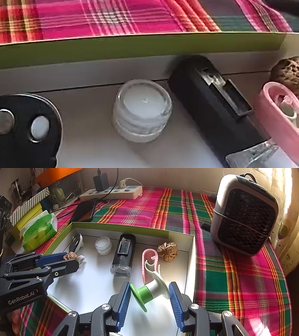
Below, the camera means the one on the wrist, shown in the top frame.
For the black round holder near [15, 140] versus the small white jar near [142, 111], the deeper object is the small white jar.
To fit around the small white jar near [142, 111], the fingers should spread 3 cm.
